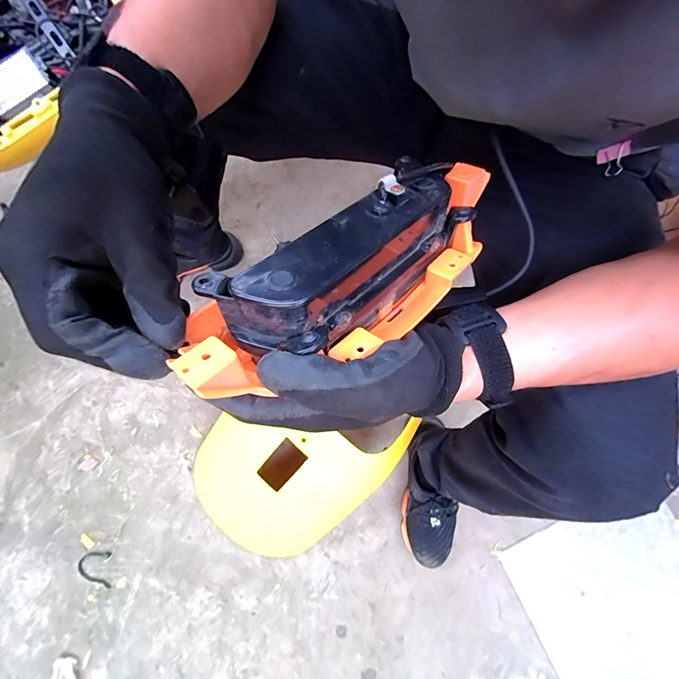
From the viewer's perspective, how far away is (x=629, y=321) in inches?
8.46

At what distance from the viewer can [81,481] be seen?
2.256 feet

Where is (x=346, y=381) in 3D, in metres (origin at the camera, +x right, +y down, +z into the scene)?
(0.003, 0.020, 0.165)

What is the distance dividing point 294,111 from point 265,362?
325 mm

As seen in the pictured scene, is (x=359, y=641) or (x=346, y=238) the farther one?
(x=359, y=641)

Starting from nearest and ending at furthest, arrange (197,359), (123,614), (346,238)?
(197,359) → (346,238) → (123,614)

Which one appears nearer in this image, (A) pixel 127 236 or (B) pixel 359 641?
(A) pixel 127 236

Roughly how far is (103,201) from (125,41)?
11.6 centimetres

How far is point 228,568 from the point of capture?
0.67 m

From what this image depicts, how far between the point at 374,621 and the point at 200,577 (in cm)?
34.9

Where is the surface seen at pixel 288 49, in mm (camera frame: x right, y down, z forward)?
(-51, -285, 335)

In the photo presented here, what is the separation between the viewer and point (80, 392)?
2.367 ft

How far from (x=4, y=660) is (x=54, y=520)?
0.801 ft

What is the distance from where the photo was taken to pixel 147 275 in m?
0.17

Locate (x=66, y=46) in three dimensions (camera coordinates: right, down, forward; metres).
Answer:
(-0.481, -0.516, 0.599)

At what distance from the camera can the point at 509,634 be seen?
2.161 ft

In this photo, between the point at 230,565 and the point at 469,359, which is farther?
the point at 230,565

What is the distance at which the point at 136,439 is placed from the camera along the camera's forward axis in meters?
0.70

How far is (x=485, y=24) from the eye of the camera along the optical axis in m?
0.22

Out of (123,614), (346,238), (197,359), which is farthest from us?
(123,614)

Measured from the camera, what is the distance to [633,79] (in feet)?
0.60

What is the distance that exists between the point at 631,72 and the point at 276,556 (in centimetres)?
79.4

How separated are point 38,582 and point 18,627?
0.08m
